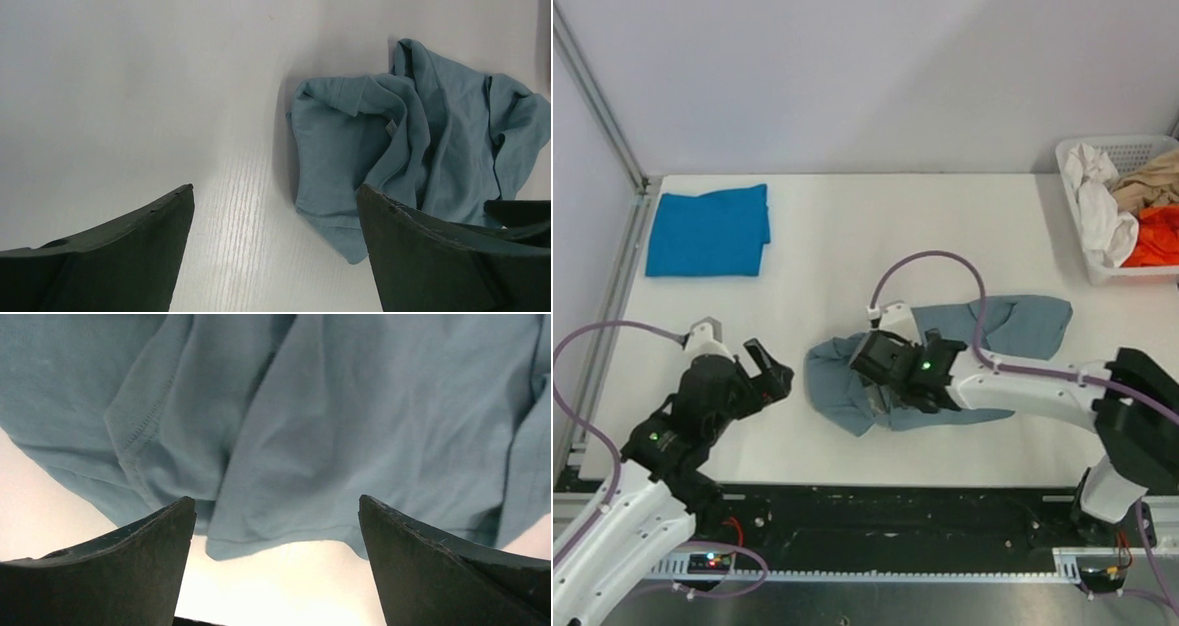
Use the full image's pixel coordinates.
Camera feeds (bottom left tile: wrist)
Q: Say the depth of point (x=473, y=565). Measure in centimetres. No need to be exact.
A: 6
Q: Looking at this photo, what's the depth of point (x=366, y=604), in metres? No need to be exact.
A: 0.25
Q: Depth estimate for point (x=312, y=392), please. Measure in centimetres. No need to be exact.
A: 18
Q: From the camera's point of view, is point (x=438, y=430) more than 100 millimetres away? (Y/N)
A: Y
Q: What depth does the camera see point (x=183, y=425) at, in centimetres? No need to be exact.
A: 17
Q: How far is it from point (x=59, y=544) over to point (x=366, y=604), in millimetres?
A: 256
